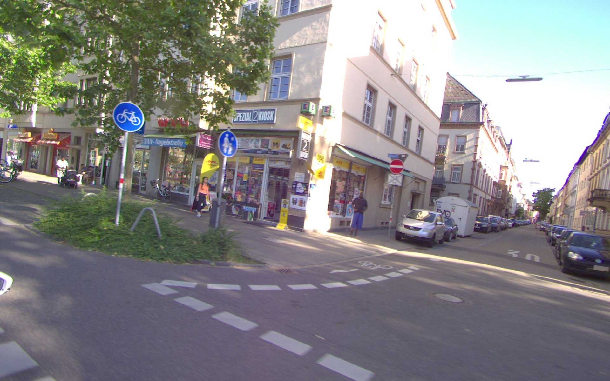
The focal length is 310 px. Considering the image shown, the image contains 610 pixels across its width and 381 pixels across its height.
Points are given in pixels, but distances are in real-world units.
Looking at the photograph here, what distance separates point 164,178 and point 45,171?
53.0ft

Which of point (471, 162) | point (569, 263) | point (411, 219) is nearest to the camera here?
point (569, 263)

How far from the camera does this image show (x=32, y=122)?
25.7 metres

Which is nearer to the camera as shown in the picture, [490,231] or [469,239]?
[469,239]

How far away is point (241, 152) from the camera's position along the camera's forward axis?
13937 mm

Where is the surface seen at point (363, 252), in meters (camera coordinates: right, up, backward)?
(1.79, -1.63, -9.84)

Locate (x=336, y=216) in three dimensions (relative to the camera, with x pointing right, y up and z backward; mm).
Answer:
(1356, -748, -14166)

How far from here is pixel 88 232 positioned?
6128 millimetres

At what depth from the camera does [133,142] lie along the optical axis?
9.11 metres

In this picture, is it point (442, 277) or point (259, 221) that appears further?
point (259, 221)

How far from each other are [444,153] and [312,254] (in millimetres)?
37051

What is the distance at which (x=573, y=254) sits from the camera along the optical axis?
11.0m

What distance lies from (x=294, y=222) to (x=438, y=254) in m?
5.49

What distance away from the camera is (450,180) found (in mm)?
41148

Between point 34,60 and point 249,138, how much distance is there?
8315mm

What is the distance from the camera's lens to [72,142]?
23190 millimetres

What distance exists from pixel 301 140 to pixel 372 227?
7548 millimetres

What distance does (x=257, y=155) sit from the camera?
13.4m

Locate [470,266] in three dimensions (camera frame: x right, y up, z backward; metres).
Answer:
(4.93, -1.95, -9.42)

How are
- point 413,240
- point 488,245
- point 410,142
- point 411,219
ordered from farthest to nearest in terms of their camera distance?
point 410,142 → point 488,245 → point 413,240 → point 411,219

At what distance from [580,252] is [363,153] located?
869 centimetres

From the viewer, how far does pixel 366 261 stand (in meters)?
8.52

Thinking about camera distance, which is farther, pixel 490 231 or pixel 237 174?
pixel 490 231
